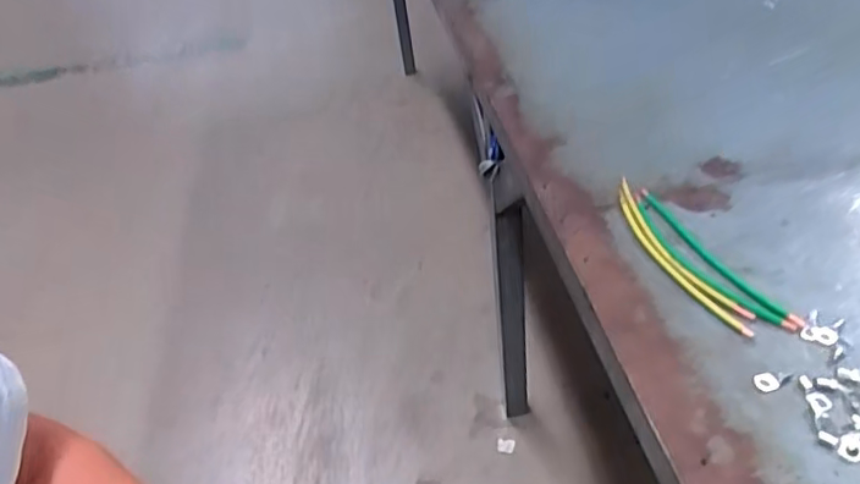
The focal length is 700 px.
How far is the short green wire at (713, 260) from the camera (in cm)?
59.3
